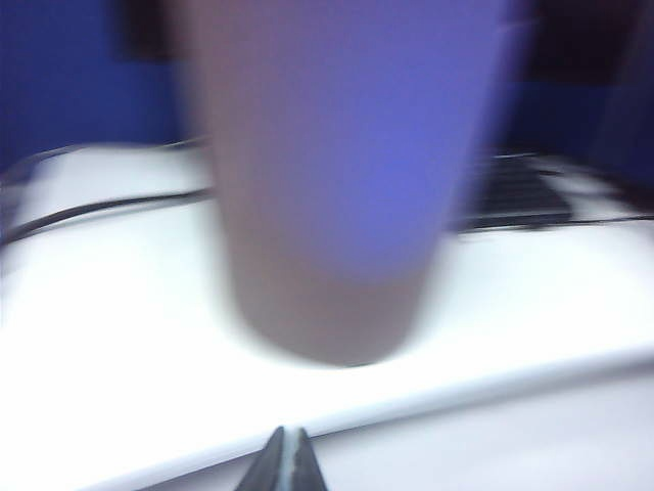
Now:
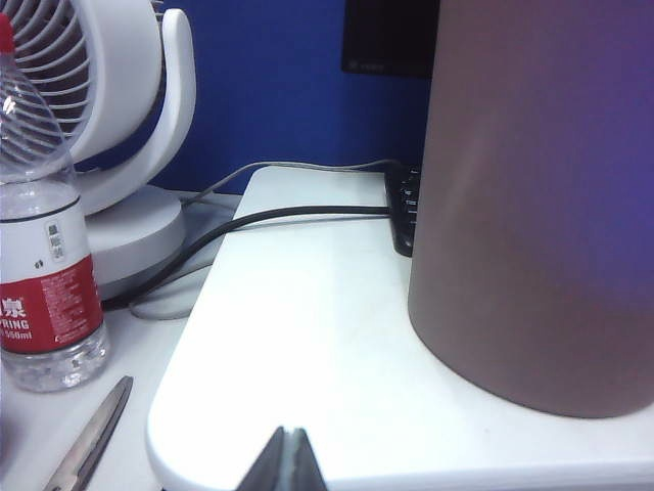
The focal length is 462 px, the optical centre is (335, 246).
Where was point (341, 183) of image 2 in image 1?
[158, 165]
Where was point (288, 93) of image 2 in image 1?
[85, 70]
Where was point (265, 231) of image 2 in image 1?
[70, 229]
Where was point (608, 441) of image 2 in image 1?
[374, 381]
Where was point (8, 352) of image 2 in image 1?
out of view
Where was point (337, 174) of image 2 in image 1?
[154, 154]
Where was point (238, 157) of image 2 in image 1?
[37, 141]
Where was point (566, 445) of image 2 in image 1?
[342, 392]
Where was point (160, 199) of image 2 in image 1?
out of view
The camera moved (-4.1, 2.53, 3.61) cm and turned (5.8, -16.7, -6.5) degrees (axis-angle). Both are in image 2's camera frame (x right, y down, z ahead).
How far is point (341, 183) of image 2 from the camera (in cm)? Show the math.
Same point in image 1: (158, 165)
Lens distortion: small
Without the rotation = (158, 165) rotated by (-5.8, 16.7, 6.5) degrees = (309, 206)
Disparity in x = 309 − 341 = -32 px
Pixels from centre = 309 − 335 = -26 px
Depth = (focal length × move right − pixels from centre × move ahead) / disparity = (462 × (-4.1) − (-26) × 3.61) / (-32) = (-1894.2 − (-93.86)) / (-32) = -1800.34 / (-32) = 56.3 cm
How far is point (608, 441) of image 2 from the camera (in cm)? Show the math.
Same point in image 1: (374, 381)
Lens distortion: small
Without the rotation = (374, 381) rotated by (-5.8, 16.7, 6.5) degrees = (501, 457)
Disparity in x = 501 − 608 = -107 px
Pixels from centre = 501 − 335 = 166 px
Depth = (focal length × move right − pixels from centre × move ahead) / disparity = (462 × (-4.1) − 166 × 3.61) / (-107) = (-1894.2 − 599.26) / (-107) = -2493.46 / (-107) = 23.3 cm
